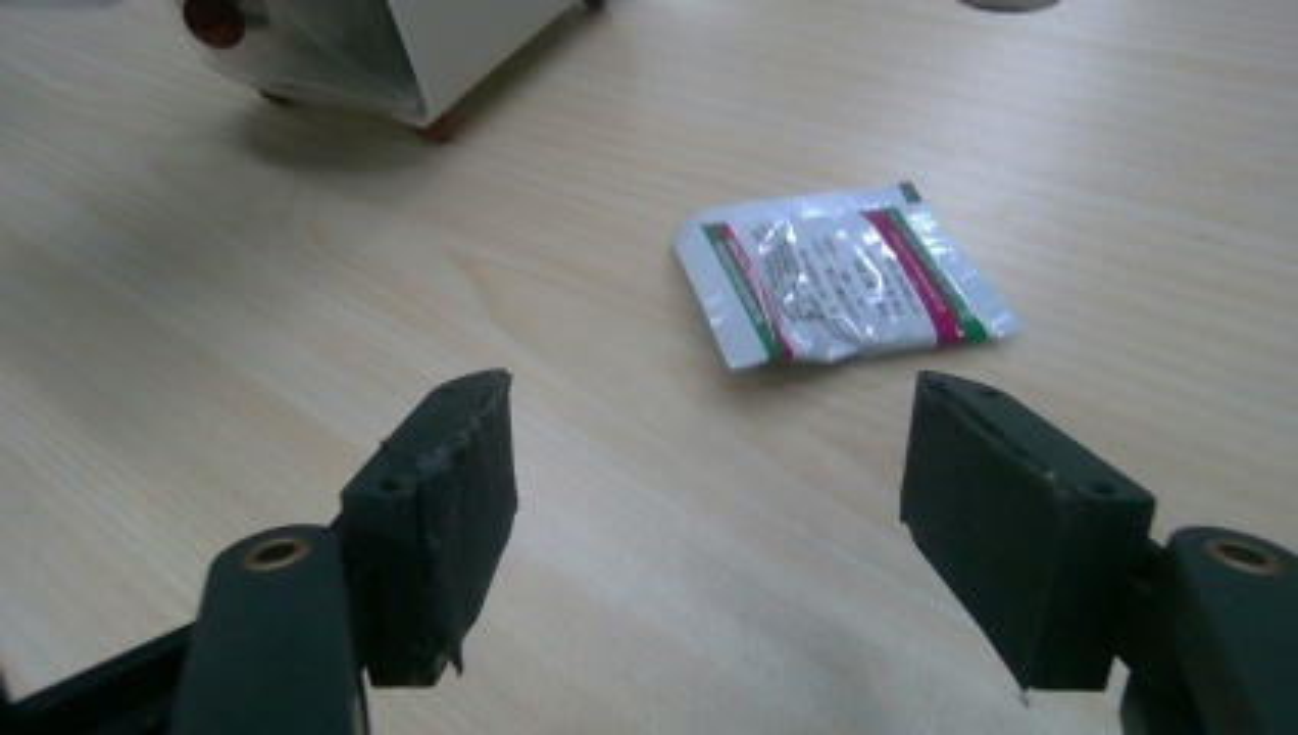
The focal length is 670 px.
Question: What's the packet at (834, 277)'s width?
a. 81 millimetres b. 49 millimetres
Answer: a. 81 millimetres

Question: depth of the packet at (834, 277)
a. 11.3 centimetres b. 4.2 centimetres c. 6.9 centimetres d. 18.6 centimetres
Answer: d. 18.6 centimetres

